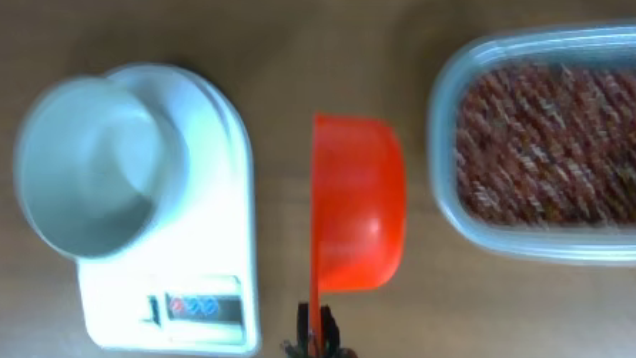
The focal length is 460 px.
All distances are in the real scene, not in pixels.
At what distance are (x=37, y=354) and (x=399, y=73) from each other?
41.0 centimetres

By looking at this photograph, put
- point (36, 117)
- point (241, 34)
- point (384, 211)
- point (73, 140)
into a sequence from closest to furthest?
point (384, 211) → point (36, 117) → point (73, 140) → point (241, 34)

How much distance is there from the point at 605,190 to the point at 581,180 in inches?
0.62

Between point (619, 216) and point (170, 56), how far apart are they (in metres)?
0.351

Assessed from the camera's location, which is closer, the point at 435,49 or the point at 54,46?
the point at 435,49

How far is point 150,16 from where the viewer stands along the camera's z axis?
15.92 inches

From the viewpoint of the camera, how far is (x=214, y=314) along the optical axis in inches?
13.97

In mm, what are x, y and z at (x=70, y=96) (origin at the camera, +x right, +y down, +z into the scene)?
(-168, -56, 320)

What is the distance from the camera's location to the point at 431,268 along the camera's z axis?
32.8cm

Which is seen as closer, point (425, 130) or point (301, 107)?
point (425, 130)

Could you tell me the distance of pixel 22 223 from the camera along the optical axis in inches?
17.17

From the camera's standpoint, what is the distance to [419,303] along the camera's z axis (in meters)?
0.330

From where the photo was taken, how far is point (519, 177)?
261 millimetres

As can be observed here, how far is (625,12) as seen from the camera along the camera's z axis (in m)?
0.300

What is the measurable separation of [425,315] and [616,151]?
0.533 feet

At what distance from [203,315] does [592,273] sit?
28.1 centimetres

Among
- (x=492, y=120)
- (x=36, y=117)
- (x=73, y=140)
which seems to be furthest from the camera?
(x=73, y=140)

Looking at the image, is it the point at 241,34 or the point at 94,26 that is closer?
the point at 241,34

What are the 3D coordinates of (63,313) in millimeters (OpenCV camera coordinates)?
(-232, 122, 419)

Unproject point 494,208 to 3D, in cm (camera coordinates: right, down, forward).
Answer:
(10.2, 1.7, 26.5)

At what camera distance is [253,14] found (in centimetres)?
37.7

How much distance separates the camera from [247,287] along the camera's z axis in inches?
13.61

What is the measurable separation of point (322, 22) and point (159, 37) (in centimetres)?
14.5
